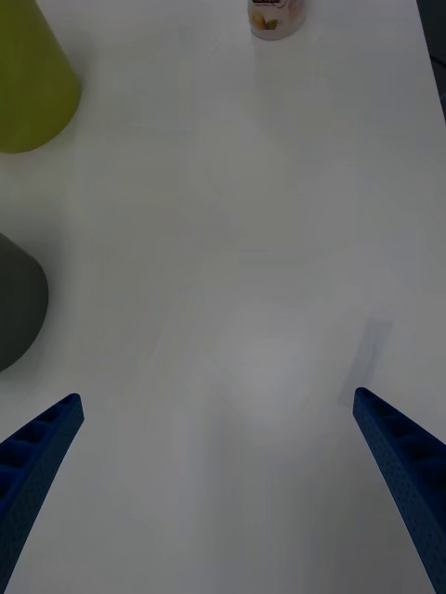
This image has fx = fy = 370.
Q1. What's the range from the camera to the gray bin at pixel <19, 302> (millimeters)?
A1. 361 mm

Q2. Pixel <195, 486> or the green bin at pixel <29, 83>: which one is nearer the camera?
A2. pixel <195, 486>

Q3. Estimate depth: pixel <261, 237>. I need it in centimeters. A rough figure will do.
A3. 39 cm

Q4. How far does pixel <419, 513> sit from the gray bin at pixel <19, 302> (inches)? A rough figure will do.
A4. 15 in

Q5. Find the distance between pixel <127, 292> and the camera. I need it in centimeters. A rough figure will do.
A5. 40 cm

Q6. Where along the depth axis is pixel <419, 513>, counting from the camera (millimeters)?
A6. 96 mm

